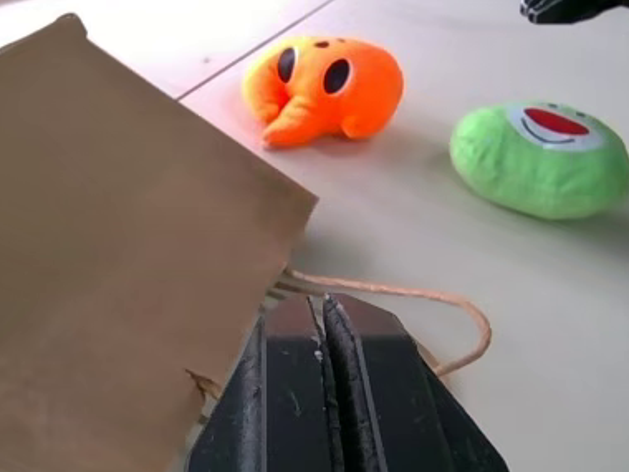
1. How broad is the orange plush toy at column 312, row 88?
Roughly 57 mm.
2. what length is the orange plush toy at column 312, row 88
Maybe 96 mm.
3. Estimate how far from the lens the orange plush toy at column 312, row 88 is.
About 384 mm.
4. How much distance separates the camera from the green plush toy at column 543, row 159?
The camera is 345 mm from the green plush toy at column 543, row 159.
